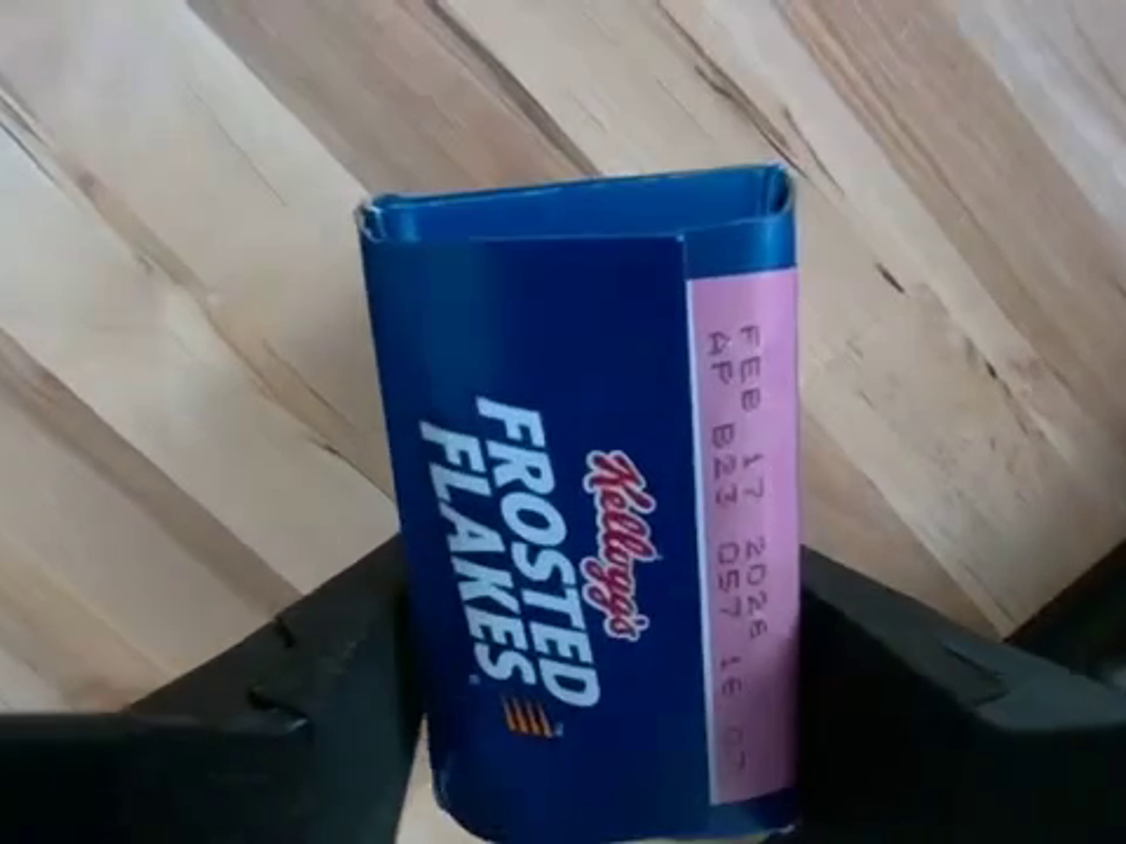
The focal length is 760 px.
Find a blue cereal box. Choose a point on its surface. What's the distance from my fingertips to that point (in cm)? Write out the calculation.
Where the fingertips would meet: at (597, 552), depth: about 10.9 cm
Blue cereal box: at (578, 491), depth: about 7.2 cm
Ahead = object depth - fingertip depth = 7.2 - 10.9 = -3.7 cm
Right of the fingertips: about -0.5 cm
Down from the fingertips: about -1.2 cm
Total distance = sqrt(ahead^2 + right^2 + down^2) = sqrt((-3.7)^2 + (-0.5)^2 + (-1.2)^2) = 3.9 cm
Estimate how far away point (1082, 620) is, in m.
0.209
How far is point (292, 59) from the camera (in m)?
0.177
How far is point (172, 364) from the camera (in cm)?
19.2
